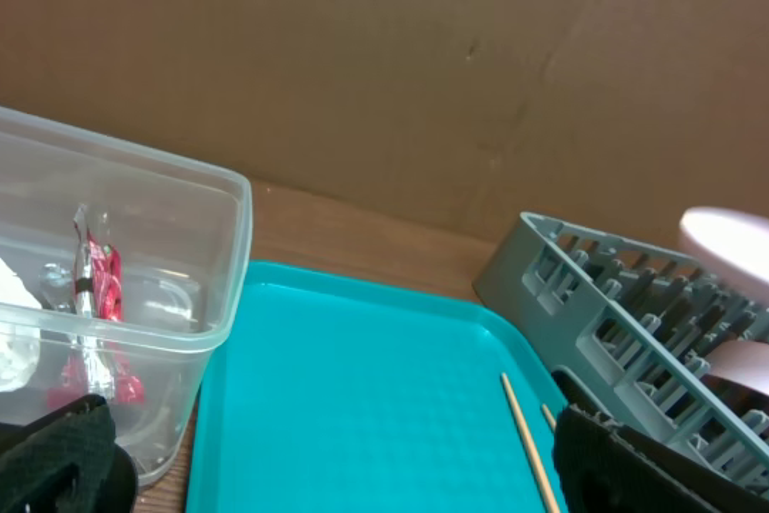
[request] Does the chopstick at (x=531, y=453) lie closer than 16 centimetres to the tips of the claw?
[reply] nope
